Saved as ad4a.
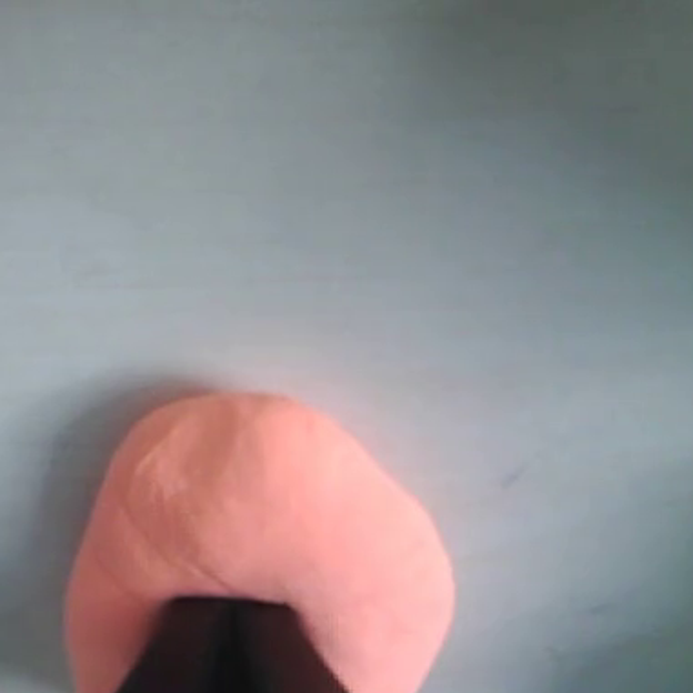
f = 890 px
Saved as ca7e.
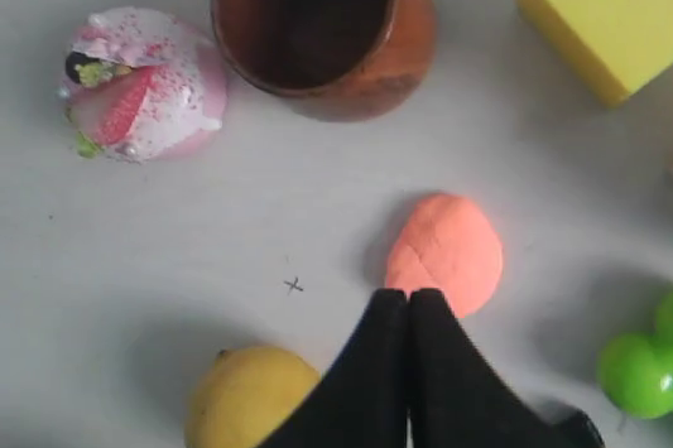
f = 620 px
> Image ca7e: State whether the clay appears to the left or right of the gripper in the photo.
right
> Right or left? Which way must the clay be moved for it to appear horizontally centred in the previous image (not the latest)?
right
